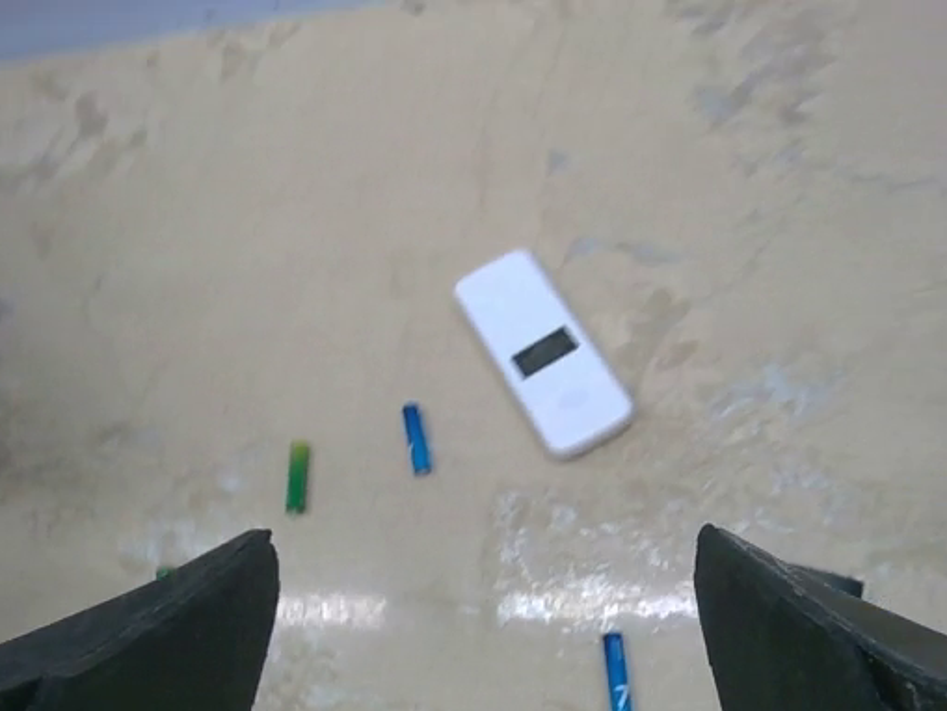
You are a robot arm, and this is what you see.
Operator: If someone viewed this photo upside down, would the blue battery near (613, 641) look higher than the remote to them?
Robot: Yes
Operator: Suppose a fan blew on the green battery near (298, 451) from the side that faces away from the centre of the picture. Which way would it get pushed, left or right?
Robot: Right
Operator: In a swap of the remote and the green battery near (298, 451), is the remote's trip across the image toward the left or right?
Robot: Left
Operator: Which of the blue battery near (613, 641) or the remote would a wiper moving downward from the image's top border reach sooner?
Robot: The remote
